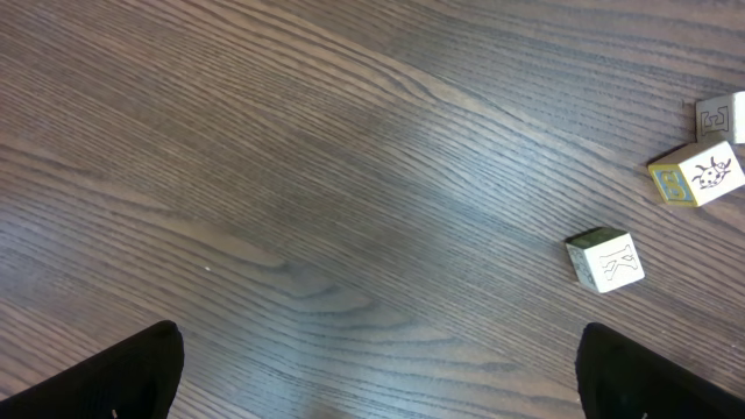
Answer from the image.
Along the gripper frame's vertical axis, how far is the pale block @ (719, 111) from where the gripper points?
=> Up: 2.5 centimeters.
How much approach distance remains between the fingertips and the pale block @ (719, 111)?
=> About 16.5 centimeters.
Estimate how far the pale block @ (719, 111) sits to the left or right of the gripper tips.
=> Right: 21.4 centimeters.
